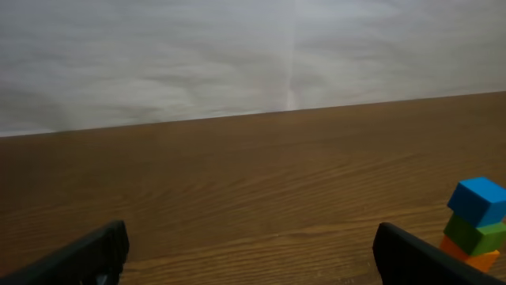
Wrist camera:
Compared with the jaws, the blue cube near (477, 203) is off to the right.
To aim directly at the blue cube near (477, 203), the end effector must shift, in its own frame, down.
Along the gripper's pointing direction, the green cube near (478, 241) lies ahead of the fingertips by 9.0 centimeters.
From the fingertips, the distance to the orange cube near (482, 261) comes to 24.6 centimeters.
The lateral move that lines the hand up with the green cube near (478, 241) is 18.2 centimeters right.
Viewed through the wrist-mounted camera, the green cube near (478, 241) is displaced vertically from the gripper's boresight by 8.8 centimeters down.
